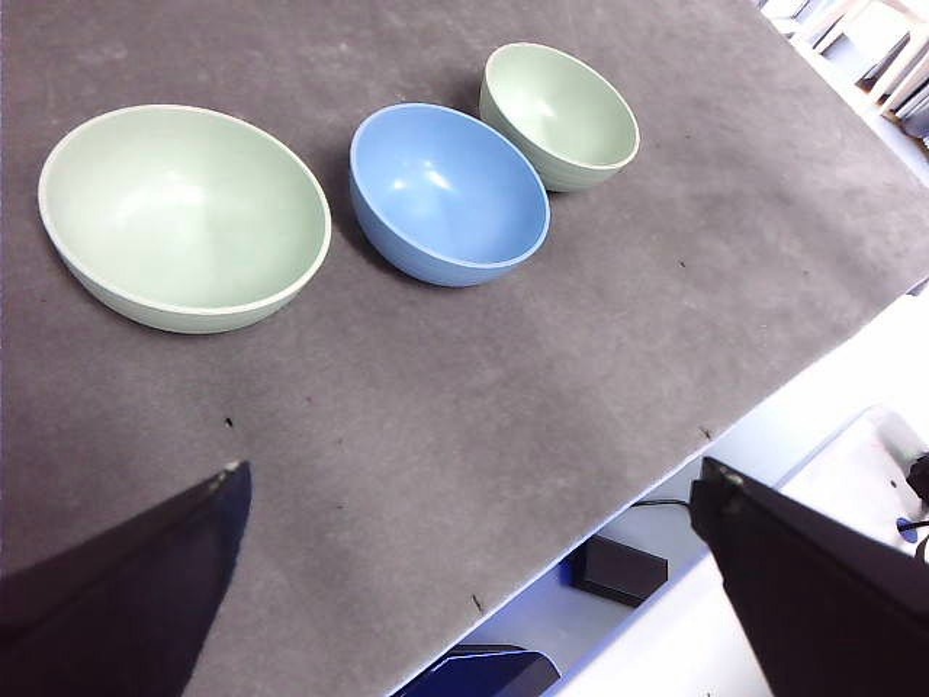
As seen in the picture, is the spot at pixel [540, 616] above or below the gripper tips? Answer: Below.
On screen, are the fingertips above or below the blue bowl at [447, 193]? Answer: Below.
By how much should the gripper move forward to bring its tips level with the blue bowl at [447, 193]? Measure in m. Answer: Roughly 0.374 metres.
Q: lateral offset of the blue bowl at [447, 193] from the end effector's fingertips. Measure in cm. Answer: Left 2.0 centimetres.
